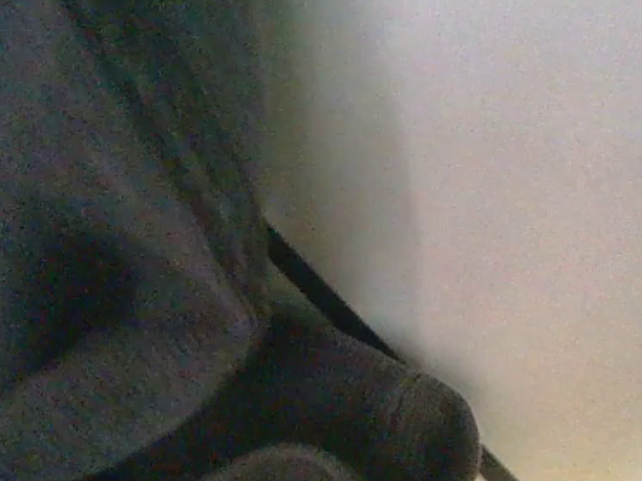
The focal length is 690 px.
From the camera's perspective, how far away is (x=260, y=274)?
89mm

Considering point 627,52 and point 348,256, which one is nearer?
point 627,52

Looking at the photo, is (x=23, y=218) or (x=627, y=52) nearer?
(x=627, y=52)

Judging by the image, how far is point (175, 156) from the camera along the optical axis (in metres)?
0.081

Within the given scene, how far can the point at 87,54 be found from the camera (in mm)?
79

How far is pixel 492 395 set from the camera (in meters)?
0.083

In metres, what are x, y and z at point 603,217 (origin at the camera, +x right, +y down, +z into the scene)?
(0.028, -0.002, 0.066)

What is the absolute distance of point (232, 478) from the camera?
0.290 feet

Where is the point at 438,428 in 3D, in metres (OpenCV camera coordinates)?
(0.015, 0.023, 0.083)

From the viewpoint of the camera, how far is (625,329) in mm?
71

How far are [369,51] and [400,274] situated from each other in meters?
0.026

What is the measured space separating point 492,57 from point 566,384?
0.039m

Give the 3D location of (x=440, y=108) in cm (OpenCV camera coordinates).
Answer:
(1.2, -1.3, 6.9)

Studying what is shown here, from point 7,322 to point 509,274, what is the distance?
0.217 feet

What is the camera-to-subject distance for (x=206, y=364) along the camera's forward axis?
88 mm

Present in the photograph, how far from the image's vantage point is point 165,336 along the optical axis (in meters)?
0.090

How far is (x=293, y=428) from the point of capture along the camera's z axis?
89mm

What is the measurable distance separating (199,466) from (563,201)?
0.061 m

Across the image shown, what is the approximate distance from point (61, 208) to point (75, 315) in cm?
1.5
